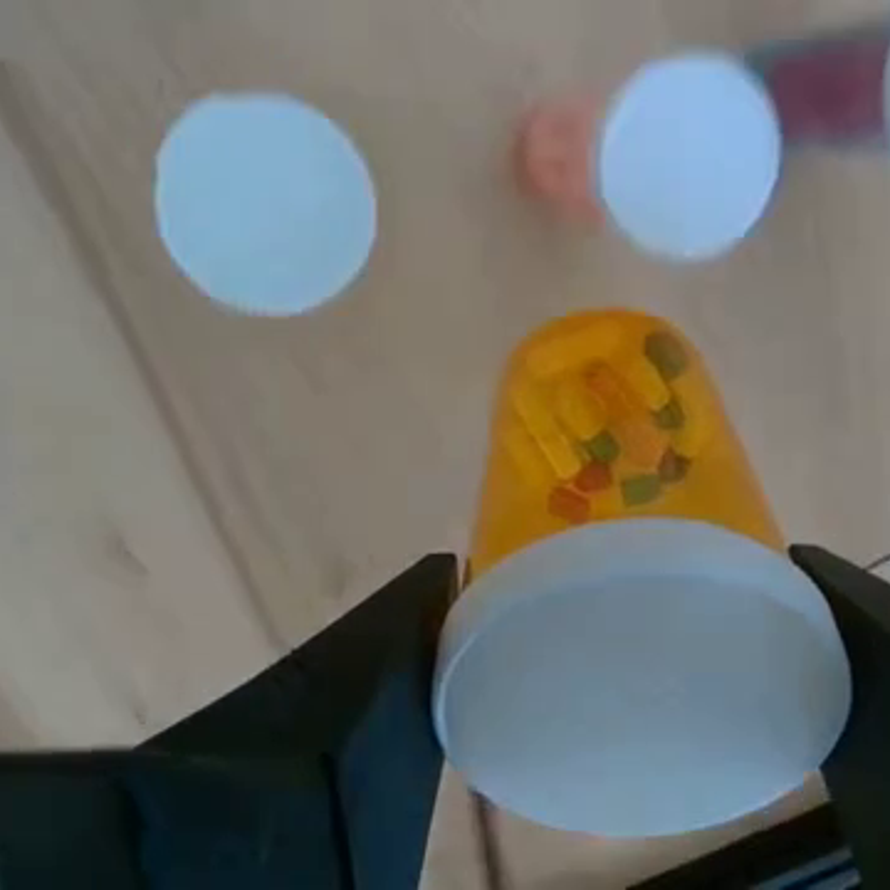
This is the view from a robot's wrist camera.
Quick one: depth of the white cap at x=644, y=683?
A. 6 inches B. 3 inches
B
How about the white cap at x=644, y=683, does it exceed 1 inch across?
A. No B. Yes
B
